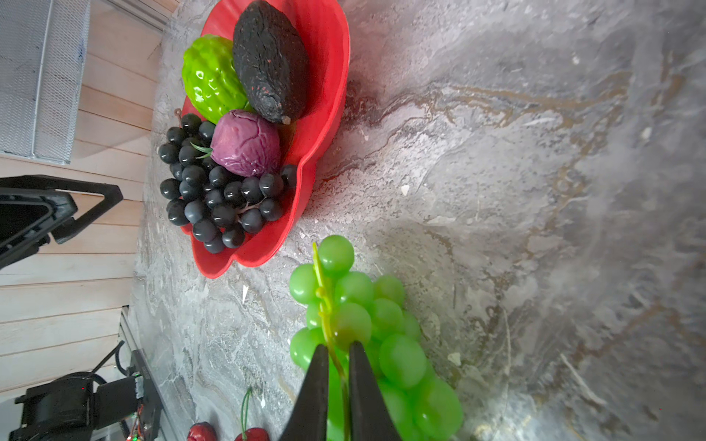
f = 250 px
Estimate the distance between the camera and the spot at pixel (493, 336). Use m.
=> Approx. 0.112 m.
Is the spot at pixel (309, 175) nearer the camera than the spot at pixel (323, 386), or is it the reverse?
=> The spot at pixel (323, 386).
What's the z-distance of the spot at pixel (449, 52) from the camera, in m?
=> Approx. 0.136 m.
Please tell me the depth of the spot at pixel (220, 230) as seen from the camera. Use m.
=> Approx. 0.214 m.
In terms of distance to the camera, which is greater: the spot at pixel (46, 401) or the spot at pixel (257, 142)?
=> The spot at pixel (46, 401).
